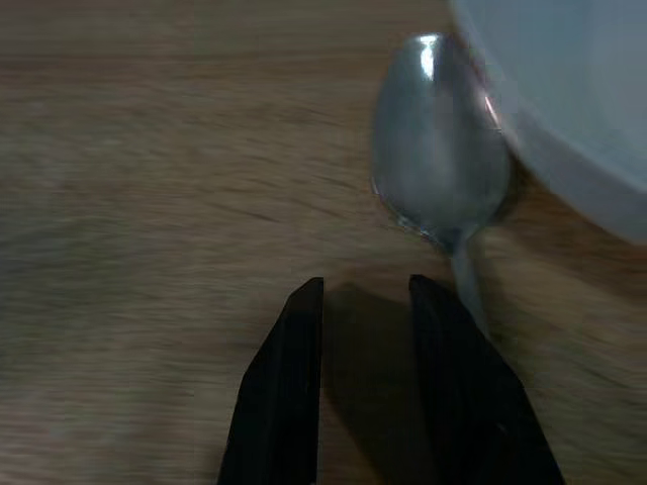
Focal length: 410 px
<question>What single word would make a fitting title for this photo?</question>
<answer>Spoon</answer>
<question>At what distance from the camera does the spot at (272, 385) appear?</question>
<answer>Around 7.0 centimeters.</answer>
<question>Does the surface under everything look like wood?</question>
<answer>Yes, it has a wood grain.</answer>
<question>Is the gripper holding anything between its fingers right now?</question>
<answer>No, nothing between them.</answer>
